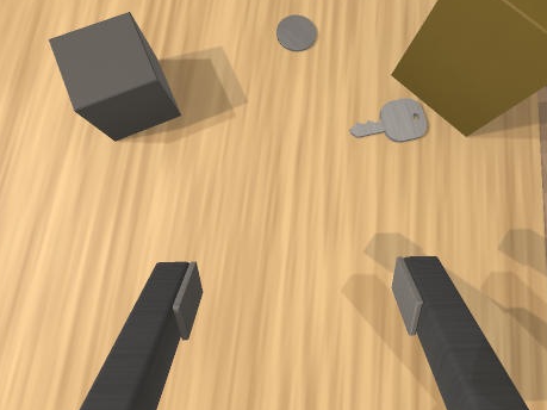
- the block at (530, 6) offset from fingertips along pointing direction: 6.9 centimetres
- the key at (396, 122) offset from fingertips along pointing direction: 11.3 centimetres
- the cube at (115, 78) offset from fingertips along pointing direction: 8.3 centimetres
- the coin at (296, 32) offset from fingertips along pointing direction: 14.8 centimetres
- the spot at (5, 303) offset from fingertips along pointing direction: 4.5 centimetres
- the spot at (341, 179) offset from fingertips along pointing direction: 9.3 centimetres
